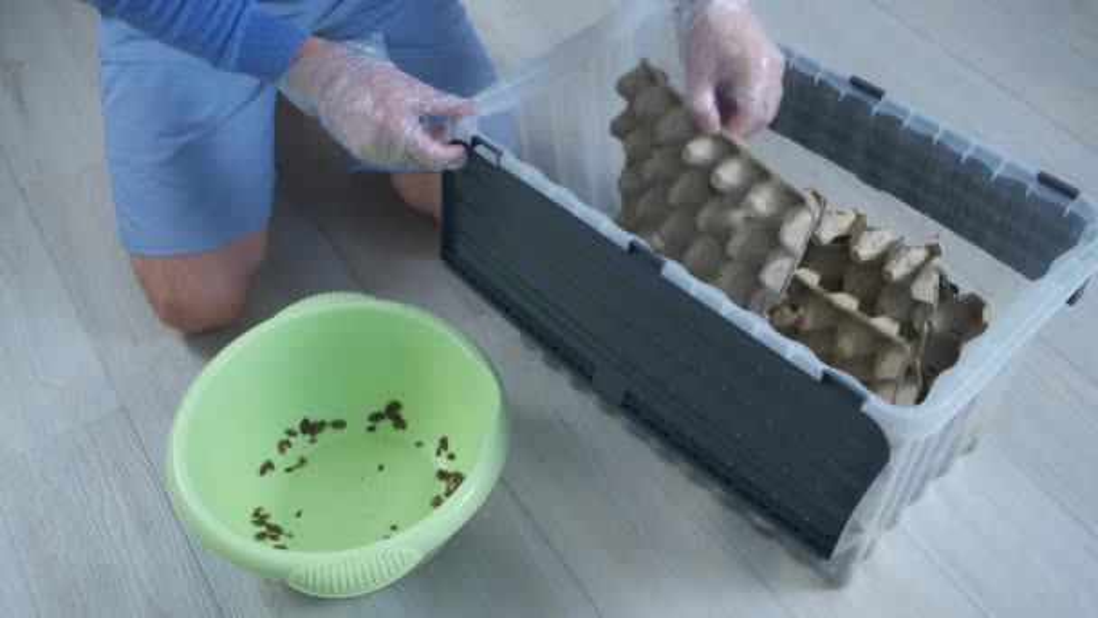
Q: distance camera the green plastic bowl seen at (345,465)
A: Estimated at 1.333 m.
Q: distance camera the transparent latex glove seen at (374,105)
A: Estimated at 1.216 m.
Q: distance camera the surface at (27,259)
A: Estimated at 1.503 m.
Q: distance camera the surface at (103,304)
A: Estimated at 1.464 m.
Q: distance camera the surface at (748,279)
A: Estimated at 1.205 m.
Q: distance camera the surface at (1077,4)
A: Estimated at 1.699 m.
